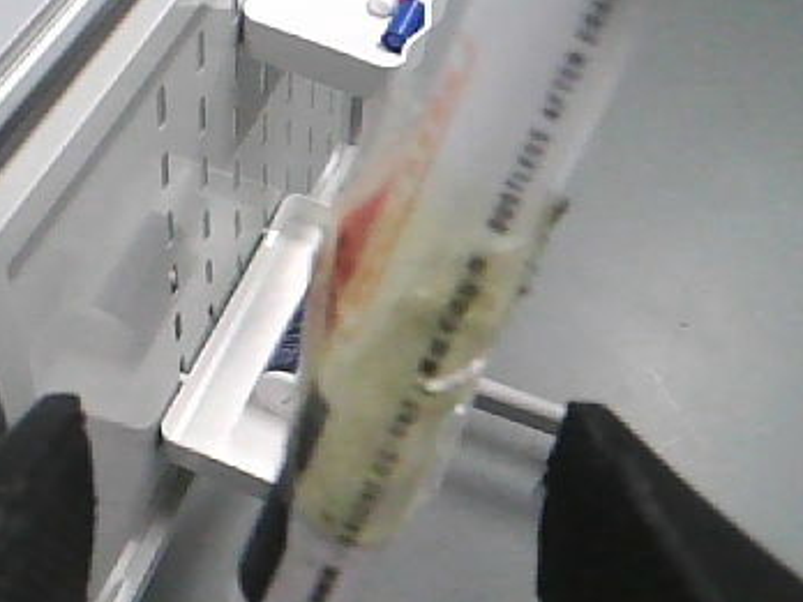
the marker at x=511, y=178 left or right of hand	Right.
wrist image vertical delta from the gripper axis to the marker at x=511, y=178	3.2cm up.
